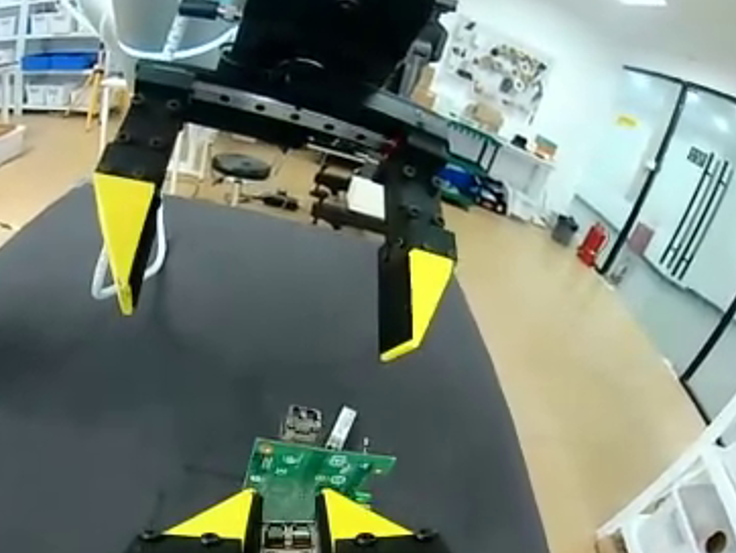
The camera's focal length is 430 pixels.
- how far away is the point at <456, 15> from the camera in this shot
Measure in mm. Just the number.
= 3487
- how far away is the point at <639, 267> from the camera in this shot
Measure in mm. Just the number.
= 3746
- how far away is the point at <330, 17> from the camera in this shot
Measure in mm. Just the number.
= 140
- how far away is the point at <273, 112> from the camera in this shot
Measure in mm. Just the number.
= 166
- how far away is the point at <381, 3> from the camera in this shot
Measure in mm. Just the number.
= 134
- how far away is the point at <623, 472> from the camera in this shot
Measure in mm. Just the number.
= 1574
